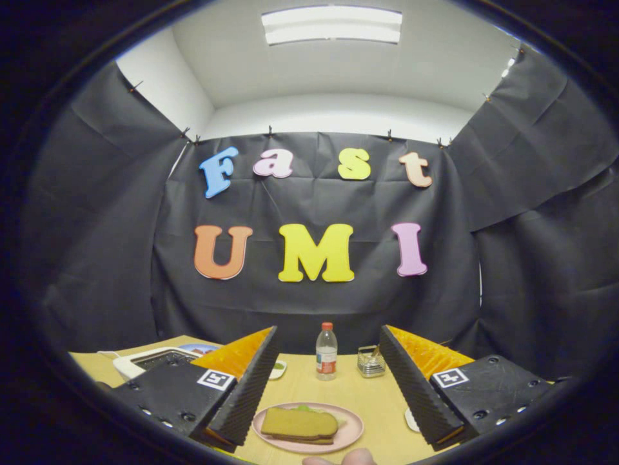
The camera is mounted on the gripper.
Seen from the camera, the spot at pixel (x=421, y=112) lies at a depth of 135.5 centimeters.
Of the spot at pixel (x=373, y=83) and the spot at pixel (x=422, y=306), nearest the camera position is the spot at pixel (x=422, y=306).
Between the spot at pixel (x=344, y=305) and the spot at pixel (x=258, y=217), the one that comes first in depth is the spot at pixel (x=344, y=305).
